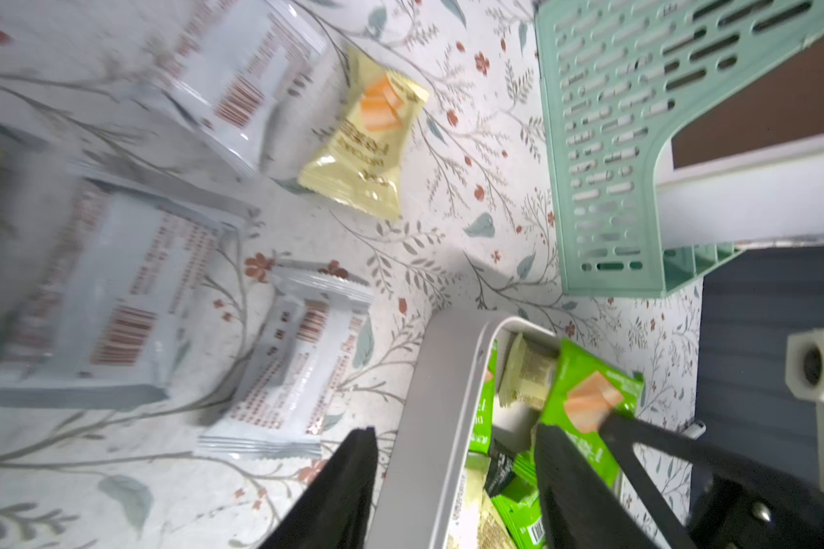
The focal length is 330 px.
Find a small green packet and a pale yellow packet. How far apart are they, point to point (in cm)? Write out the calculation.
Small green packet: pixel (517, 501), depth ≈ 21.3 cm
Pale yellow packet: pixel (353, 170), depth ≈ 17.2 cm
Difference in the image plane ≈ 21.6 cm
Depth difference = 21.3 − 17.2 = 4.1 cm
Distance = √(difference in the image plane² + depth difference²) = √(21.6² + 4.1²) = 22.0 cm
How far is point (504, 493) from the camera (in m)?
0.223
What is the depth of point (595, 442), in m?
0.192
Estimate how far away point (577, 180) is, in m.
0.300
